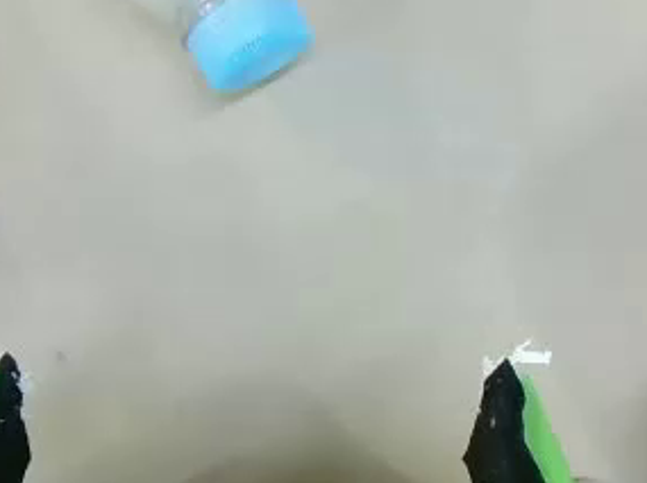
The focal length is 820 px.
### please estimate depth for the point at x=282, y=121
(A) 11.3 cm
(B) 111.4 cm
(C) 52.0 cm
(D) 24.3 cm
(D)

### Estimate how far the point at x=282, y=121 lies from the point at x=337, y=255 in the physical scene.
(A) 4.3 cm
(B) 2.6 cm
(C) 11.2 cm
(D) 6.9 cm
(A)

### Estimate the true distance between the point at x=355, y=420 and the point at x=164, y=82.
(A) 11.6 cm
(B) 8.3 cm
(C) 16.4 cm
(D) 5.9 cm
(A)

### Can you estimate how far the point at x=598, y=116 is from the point at x=10, y=323?
(A) 19.2 cm
(B) 12.0 cm
(C) 30.7 cm
(A)

### what is distance of the point at x=10, y=323 to the camera
(A) 24.0 cm
(B) 34.5 cm
(A)

### What's the camera's distance to the point at x=337, y=255?
(A) 24.1 cm
(B) 15.2 cm
(A)

### Depth estimate for the point at x=355, y=420, please.
(A) 49.3 cm
(B) 24.0 cm
(C) 101.3 cm
(D) 208.2 cm
(B)

